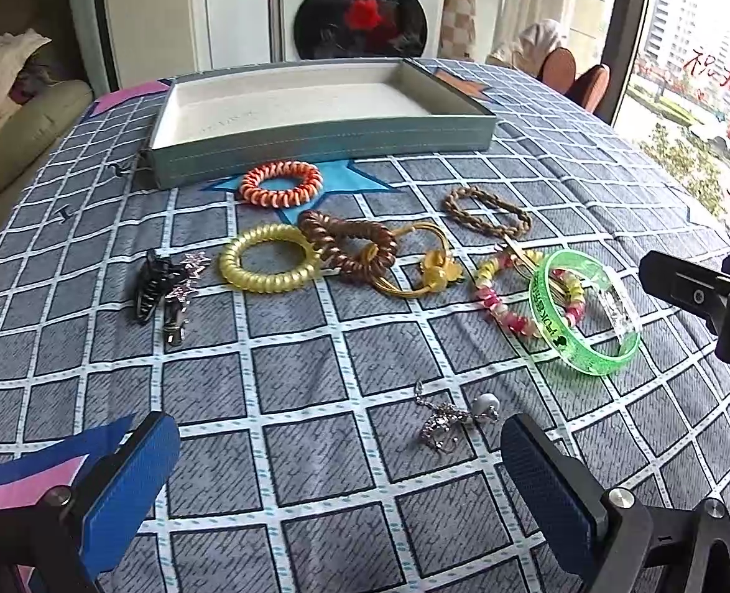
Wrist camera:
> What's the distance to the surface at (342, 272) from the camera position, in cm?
19.9 cm
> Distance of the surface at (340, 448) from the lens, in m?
0.142 m
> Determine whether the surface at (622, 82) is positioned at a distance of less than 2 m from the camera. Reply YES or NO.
YES
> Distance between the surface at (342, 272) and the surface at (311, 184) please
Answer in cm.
8.2 cm
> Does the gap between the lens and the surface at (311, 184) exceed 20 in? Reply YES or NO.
NO
